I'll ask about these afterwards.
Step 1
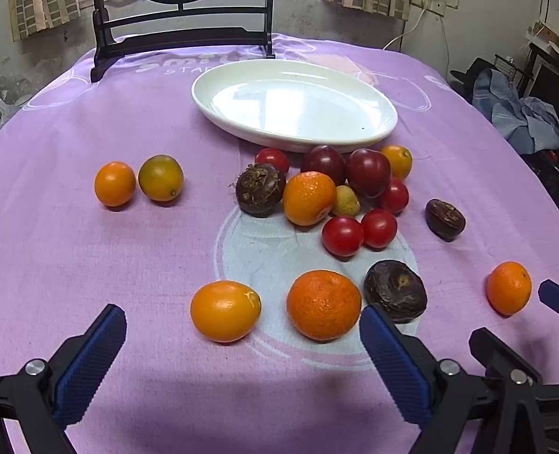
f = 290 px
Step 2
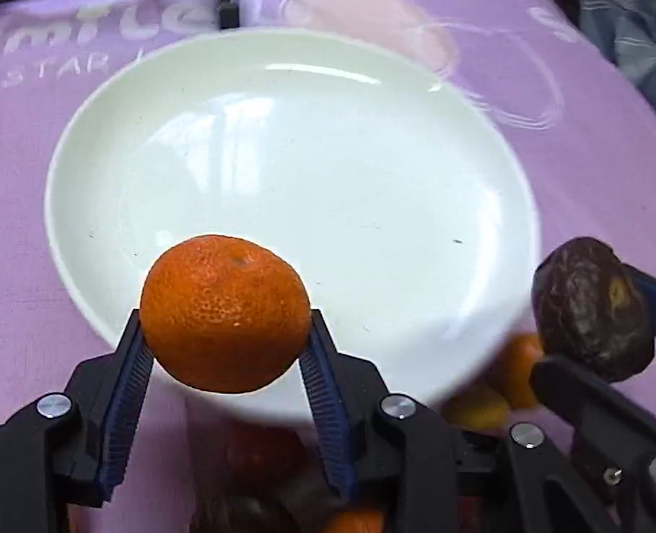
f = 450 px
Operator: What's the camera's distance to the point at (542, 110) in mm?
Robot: 328 millimeters
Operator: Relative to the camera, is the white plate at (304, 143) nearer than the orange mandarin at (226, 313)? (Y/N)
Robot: N
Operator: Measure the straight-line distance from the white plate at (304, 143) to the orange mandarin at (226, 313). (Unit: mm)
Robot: 181 millimeters
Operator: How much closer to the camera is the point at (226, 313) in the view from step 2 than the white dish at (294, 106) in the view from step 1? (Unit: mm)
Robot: 252 millimeters
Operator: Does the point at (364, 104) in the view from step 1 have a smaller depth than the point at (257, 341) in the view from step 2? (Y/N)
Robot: N
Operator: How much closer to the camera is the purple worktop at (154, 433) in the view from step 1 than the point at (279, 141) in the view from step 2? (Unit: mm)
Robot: 139 millimeters
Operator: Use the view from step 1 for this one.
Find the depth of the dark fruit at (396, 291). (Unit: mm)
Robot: 173 millimeters
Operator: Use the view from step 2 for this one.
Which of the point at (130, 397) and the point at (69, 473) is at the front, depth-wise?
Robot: The point at (69, 473)
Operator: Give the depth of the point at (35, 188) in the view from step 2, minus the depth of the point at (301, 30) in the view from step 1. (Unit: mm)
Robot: -780 millimeters
